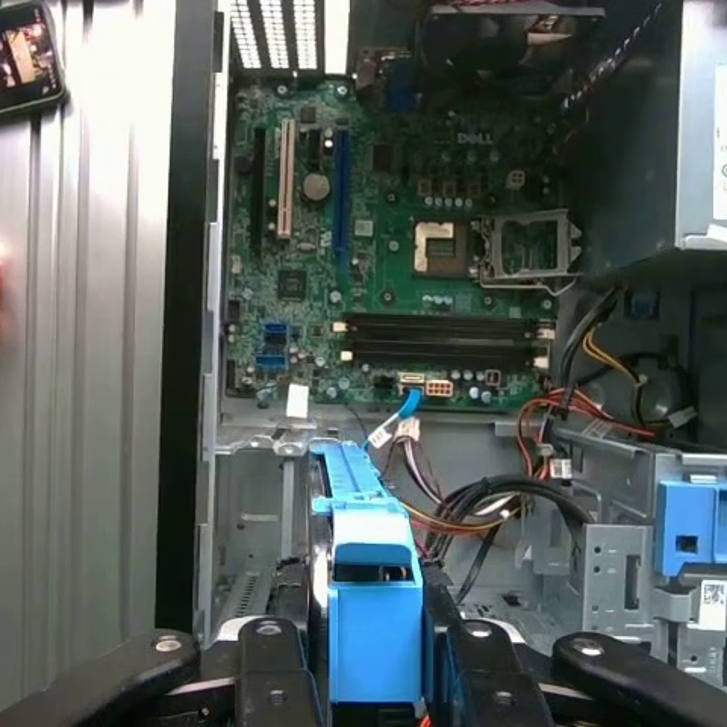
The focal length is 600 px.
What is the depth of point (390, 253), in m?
0.450
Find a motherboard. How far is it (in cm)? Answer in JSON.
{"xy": [402, 238], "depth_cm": 45.0}
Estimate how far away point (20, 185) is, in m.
0.474
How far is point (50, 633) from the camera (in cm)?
47.1
